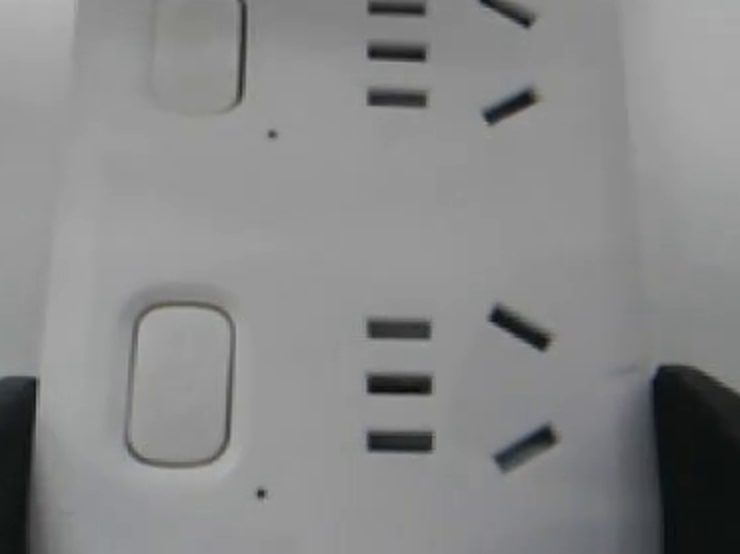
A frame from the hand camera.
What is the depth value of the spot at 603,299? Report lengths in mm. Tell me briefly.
Approximately 112 mm.
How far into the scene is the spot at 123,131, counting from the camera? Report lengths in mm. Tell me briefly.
111 mm, roughly.
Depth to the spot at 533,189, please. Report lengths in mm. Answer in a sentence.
The spot at 533,189 sits about 114 mm away.
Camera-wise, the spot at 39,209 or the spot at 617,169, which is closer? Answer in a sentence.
The spot at 617,169 is closer.
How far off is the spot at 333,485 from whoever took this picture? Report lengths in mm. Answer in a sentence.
It's about 104 mm away.
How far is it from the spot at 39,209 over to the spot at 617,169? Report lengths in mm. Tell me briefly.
Best guess: 79 mm.
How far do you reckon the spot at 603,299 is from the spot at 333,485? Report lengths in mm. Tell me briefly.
Best guess: 37 mm.
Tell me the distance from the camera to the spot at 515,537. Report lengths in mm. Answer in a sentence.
I'd say 105 mm.
